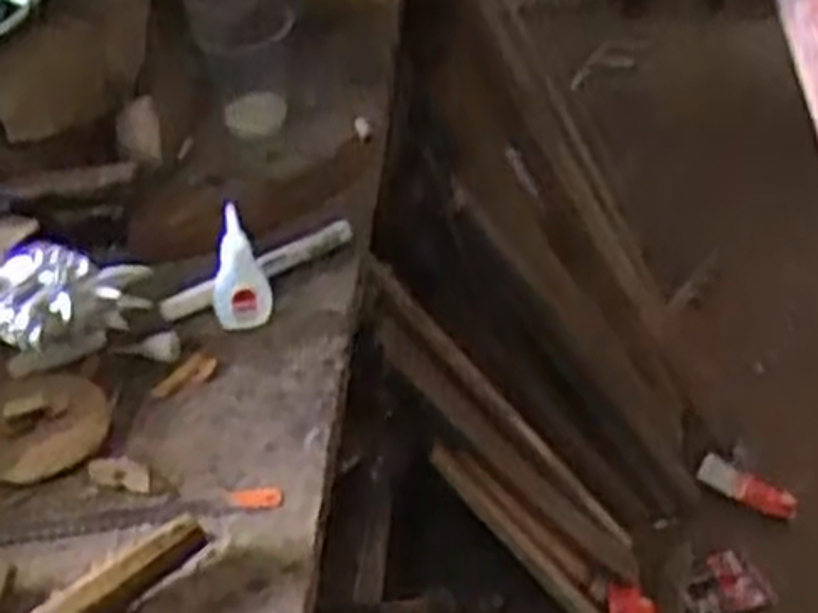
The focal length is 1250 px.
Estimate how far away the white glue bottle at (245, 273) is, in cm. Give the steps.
Opposite edges: (233, 201), (233, 331)
True size ~ 8.0 cm
Size in the image = 331 - 201 = 130 px
Distance = focal length * true size / size in the image = 1250 * 8.0 / 130 = 76.9 cm
